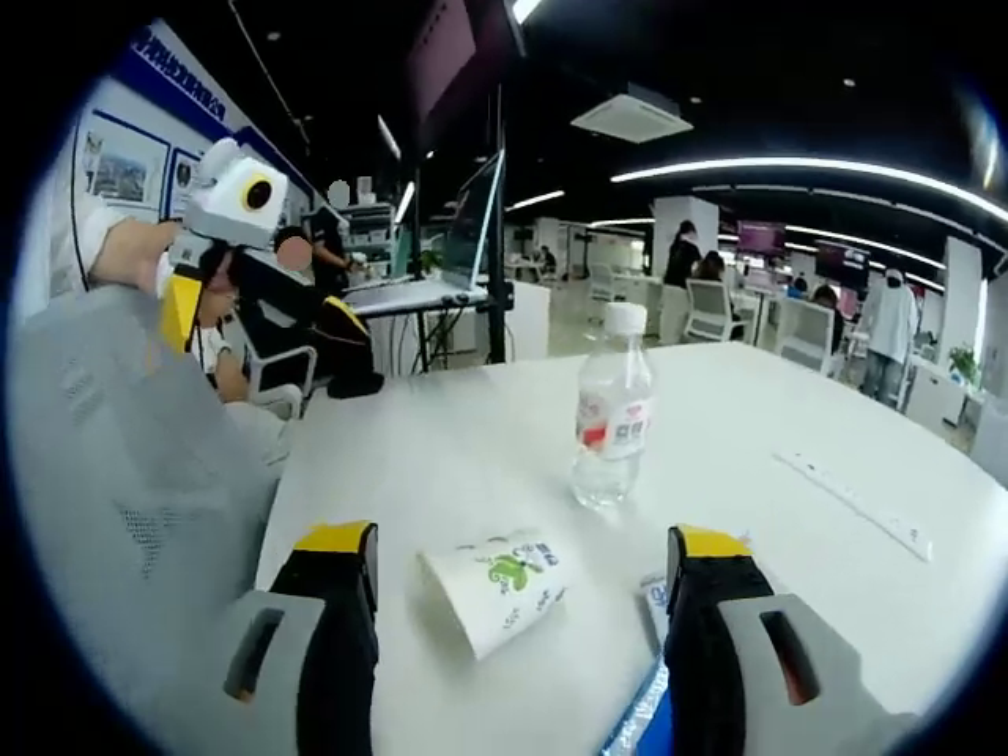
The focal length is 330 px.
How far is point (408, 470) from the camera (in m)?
0.32
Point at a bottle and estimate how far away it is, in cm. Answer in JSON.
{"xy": [615, 378], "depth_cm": 23.4}
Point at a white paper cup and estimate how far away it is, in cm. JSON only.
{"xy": [501, 581], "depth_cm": 14.8}
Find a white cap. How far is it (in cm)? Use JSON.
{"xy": [624, 315], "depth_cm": 22.6}
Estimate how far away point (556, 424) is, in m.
0.42
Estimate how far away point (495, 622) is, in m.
0.13
